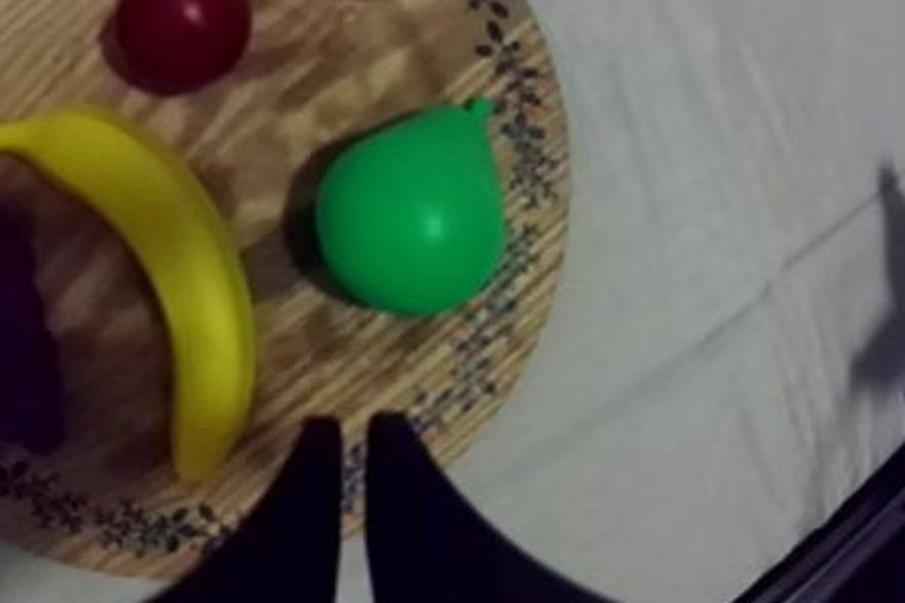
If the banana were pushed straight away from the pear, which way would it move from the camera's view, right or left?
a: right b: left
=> b
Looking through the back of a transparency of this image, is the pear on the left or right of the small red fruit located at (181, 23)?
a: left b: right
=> a
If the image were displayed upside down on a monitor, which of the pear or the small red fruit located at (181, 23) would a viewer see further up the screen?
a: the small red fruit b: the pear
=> b
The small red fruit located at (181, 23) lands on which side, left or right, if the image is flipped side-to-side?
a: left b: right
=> b
